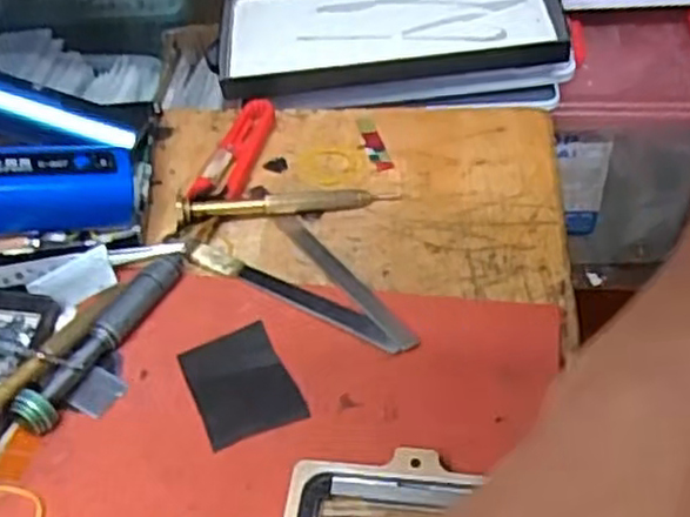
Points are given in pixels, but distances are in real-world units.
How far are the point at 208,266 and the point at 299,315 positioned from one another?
5.3cm

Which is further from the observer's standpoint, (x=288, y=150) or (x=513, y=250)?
(x=288, y=150)

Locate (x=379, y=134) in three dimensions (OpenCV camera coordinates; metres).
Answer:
(0.018, -0.064, 0.446)

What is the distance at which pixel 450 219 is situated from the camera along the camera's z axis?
1.323 ft

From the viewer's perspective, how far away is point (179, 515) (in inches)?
11.90

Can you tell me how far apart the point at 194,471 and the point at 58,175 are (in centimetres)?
14.9

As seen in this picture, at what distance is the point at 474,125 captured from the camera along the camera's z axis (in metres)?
0.45

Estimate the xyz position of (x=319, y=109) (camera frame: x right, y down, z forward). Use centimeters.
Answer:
(-1.4, -8.2, 47.2)

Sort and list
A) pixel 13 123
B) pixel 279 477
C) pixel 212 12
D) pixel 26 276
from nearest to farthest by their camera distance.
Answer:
pixel 279 477, pixel 26 276, pixel 13 123, pixel 212 12

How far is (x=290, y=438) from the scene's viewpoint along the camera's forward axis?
32.1cm

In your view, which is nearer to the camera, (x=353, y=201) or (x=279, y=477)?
(x=279, y=477)

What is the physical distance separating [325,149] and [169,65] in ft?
0.86

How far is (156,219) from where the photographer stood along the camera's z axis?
419mm

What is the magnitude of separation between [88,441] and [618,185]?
1.253 feet

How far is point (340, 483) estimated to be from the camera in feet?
0.99

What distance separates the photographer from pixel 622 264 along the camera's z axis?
608 millimetres

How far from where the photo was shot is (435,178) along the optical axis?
0.42 m

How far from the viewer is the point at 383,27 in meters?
0.50

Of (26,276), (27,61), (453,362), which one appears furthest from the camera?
(27,61)

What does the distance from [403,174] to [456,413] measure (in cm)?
14.3

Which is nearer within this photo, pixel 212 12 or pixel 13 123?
pixel 13 123

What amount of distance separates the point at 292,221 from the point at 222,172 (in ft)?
0.16

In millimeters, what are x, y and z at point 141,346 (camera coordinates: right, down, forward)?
(-84, 36, 355)
